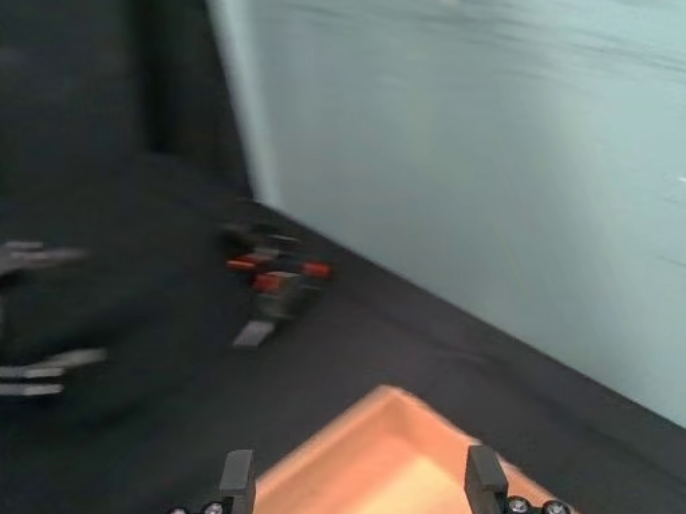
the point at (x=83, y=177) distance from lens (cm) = 68.9
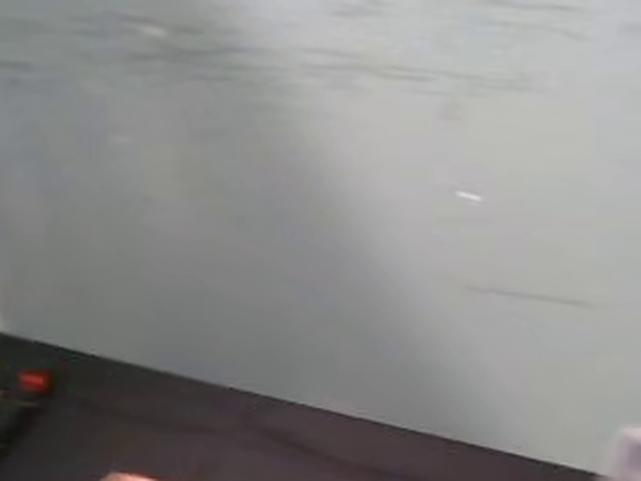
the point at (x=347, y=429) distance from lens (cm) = 47.8
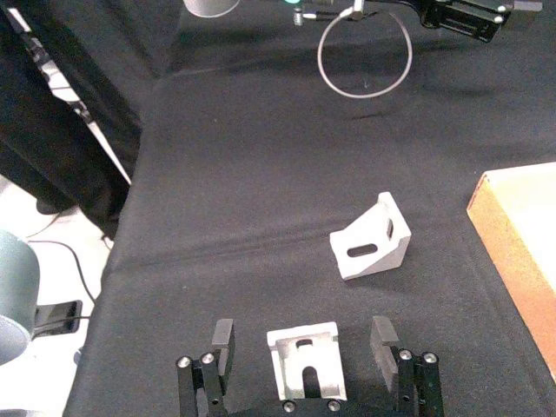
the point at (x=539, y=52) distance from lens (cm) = 37.1
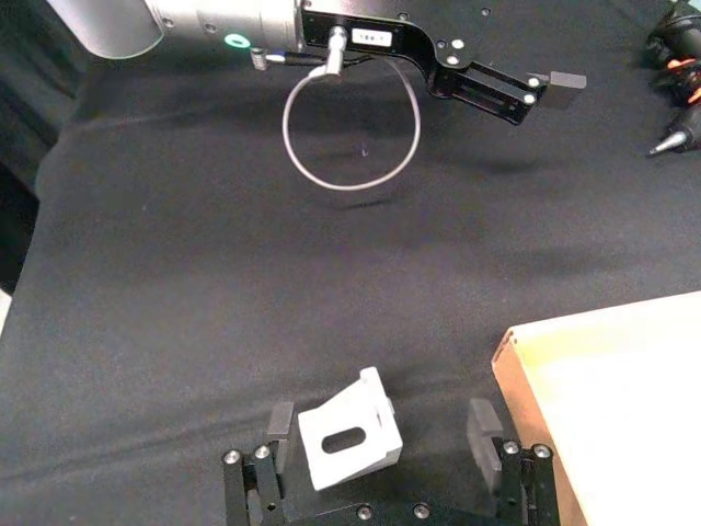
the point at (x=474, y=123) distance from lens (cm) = 34.3
